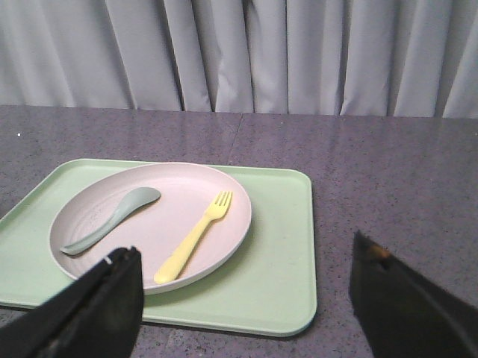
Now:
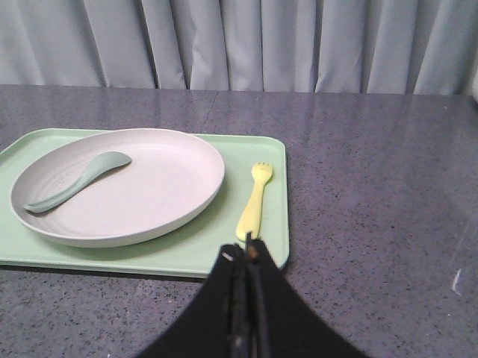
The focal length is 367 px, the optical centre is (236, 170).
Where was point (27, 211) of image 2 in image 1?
[63, 253]
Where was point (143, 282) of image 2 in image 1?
[174, 332]
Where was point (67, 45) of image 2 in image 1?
[97, 69]
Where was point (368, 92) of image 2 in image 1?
[395, 115]
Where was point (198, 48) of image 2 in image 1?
[223, 72]
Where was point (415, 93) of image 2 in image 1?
[444, 117]
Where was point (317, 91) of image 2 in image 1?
[342, 114]
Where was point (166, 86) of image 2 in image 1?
[192, 108]
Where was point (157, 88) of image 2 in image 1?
[183, 110]
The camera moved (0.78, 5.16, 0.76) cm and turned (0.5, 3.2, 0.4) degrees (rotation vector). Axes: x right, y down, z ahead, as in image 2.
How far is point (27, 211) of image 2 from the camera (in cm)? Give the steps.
Match in image 1: (63, 253)
Lens distortion: small
Corrected for the turn = (63, 253) rotated by (-0.5, -3.2, -0.4) degrees = (37, 260)
Parallax in y = 260 - 211 = 49 px
Pixels from centre = 260 - 170 = 90 px
Depth = (focal length * move down - pixels from centre * move ahead) / parallax = (367 * 5.16 - 90 * 0.76) / 49 = (1893.72 - 68.4) / 49 = 1825.32 / 49 = 37.3 cm
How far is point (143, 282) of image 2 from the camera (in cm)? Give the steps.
Match in image 1: (174, 332)
Lens distortion: small
Corrected for the turn = (174, 332) rotated by (-0.5, -3.2, -0.4) degrees = (154, 338)
Parallax in y = 338 - 282 = 56 px
Pixels from centre = 338 - 170 = 168 px
Depth = (focal length * move down - pixels from centre * move ahead) / parallax = (367 * 5.16 - 168 * 0.76) / 56 = (1893.72 - 127.68) / 56 = 1766.04 / 56 = 31.5 cm
